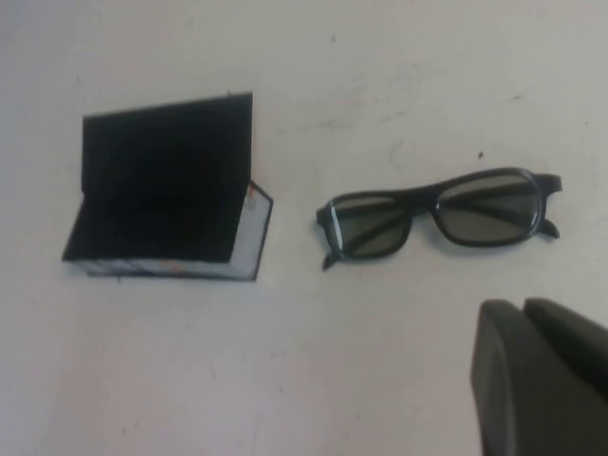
* **sensor-to-spot at pixel (357, 313) distance:** 38.3 cm
* **the spot at pixel (357, 313) / the spot at pixel (142, 284) distance:** 19.8 cm
* **camera depth of the spot at pixel (213, 384):** 40.9 cm
* **the spot at pixel (213, 384) → the spot at pixel (92, 66) length:** 42.5 cm
* **camera range to the spot at pixel (225, 440):** 38.6 cm
* **the spot at pixel (217, 104) depth value:** 44.0 cm
* **point-to-point distance the spot at pixel (217, 104)–the spot at pixel (225, 440):** 24.3 cm
